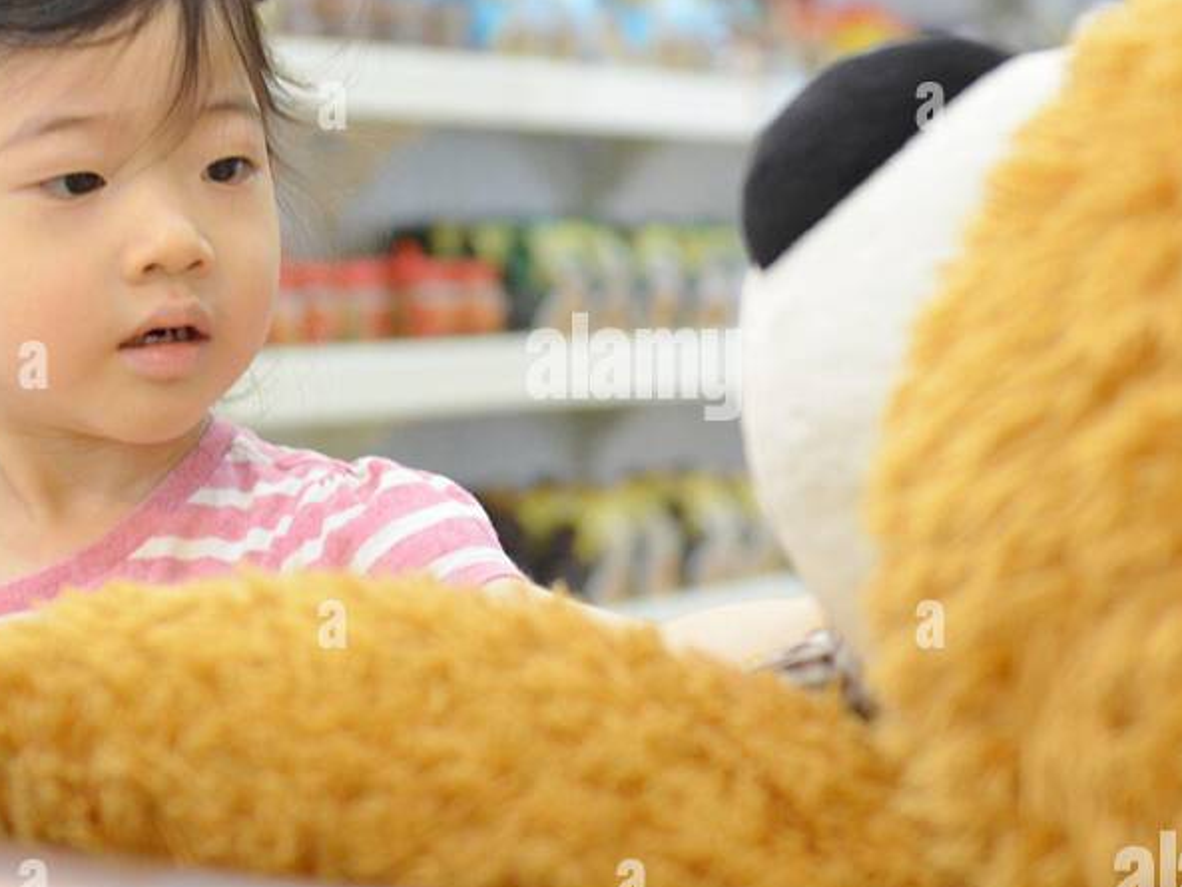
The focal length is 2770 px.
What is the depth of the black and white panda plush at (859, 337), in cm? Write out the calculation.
Endpoints: (1063, 49), (855, 656)
Actual span ≈ 18.1 cm
Span in pixels = √((1063 − 855)² + (656 − 49)²) = 642 px
Distance = focal length × actual span ÷ span in pixels = 2770 × 18.1 ÷ 642 = 78.1 cm
